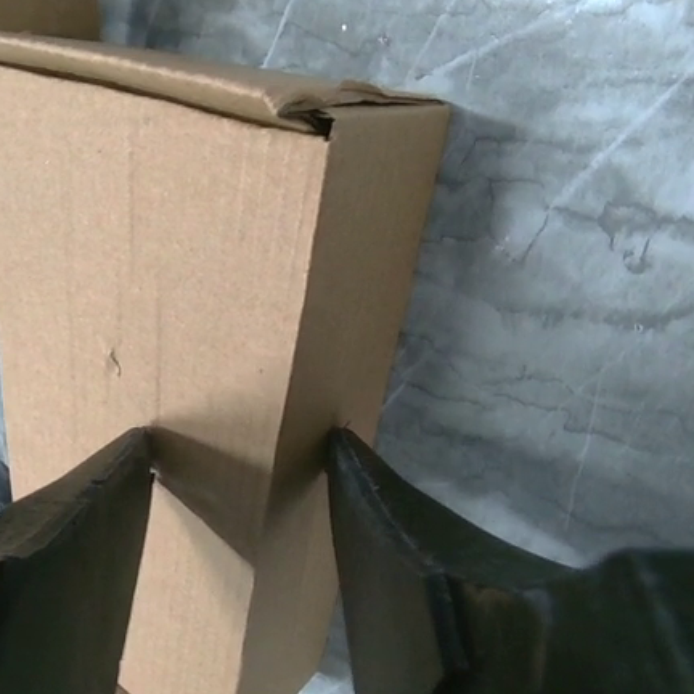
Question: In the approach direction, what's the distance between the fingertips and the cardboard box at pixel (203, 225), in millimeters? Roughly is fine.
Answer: 9 mm

